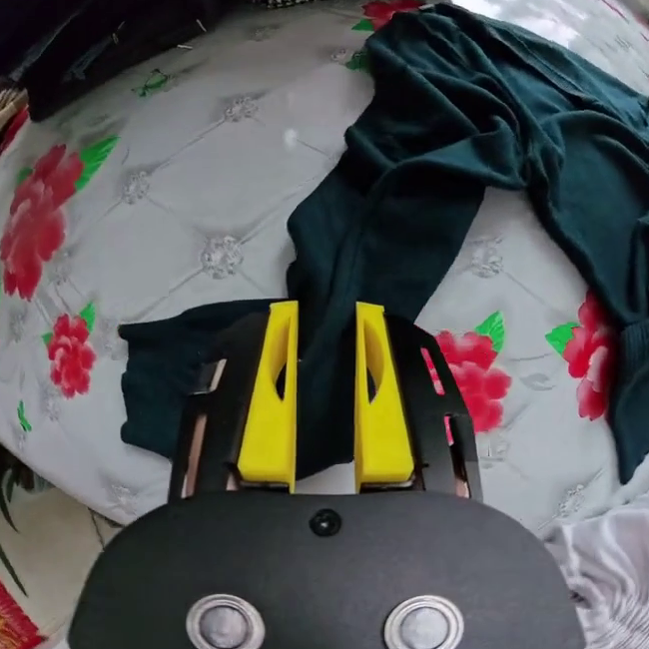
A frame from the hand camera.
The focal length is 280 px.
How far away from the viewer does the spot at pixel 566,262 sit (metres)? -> roughly 0.179 m
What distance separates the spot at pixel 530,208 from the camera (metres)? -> roughly 0.185 m
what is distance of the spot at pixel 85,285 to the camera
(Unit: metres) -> roughly 0.207 m
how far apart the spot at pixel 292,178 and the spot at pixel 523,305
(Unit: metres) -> roughly 0.203 m
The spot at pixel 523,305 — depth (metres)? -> roughly 0.181 m
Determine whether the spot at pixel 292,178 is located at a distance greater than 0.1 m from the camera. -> yes
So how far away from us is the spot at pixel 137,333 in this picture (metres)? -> roughly 0.198 m
